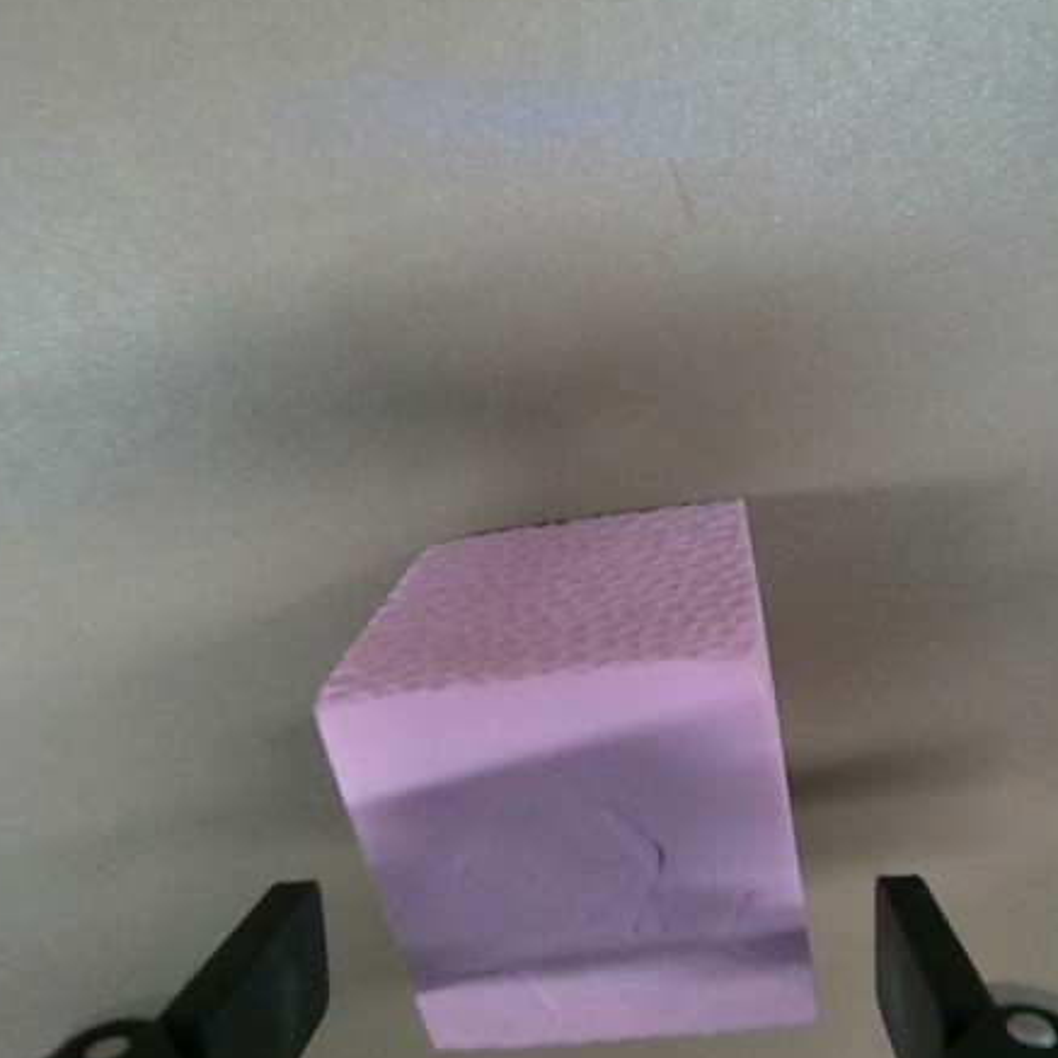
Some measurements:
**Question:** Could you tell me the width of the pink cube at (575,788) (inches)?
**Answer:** About 2.2 in.

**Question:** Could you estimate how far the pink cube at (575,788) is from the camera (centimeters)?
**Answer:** Looks like 11.8 cm.

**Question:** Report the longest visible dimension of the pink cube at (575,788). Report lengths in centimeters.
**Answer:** 8.3 cm.

